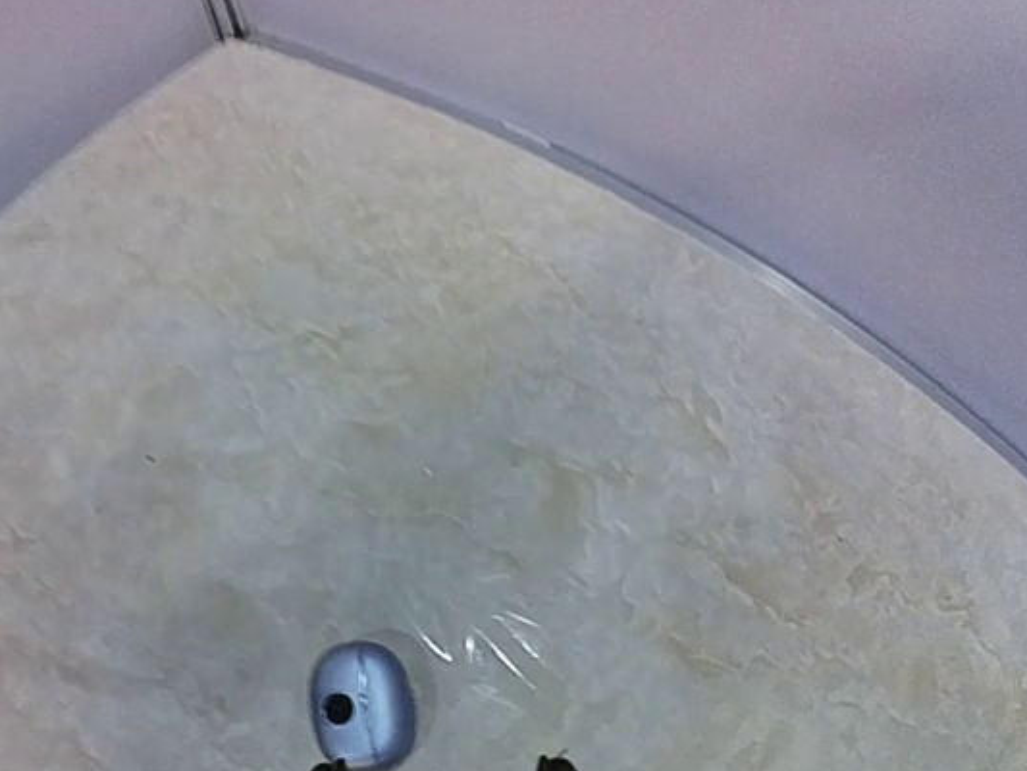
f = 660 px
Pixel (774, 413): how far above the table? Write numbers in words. Zero centimetres.
